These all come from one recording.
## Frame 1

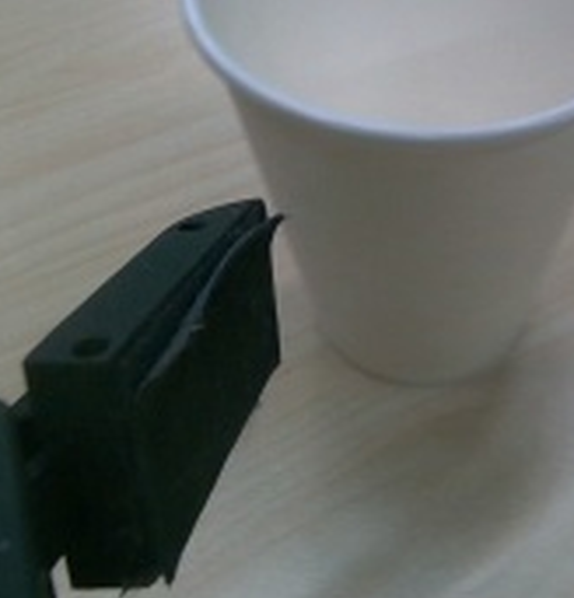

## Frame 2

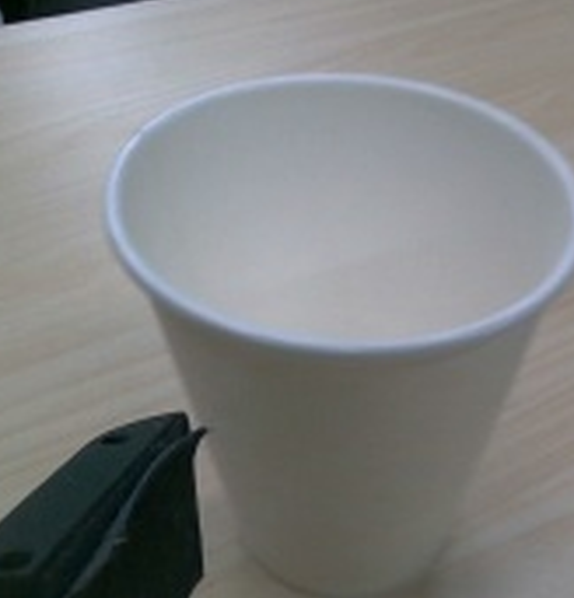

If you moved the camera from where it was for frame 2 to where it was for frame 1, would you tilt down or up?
down

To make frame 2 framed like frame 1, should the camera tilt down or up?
down

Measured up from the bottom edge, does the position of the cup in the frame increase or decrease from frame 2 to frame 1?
increase

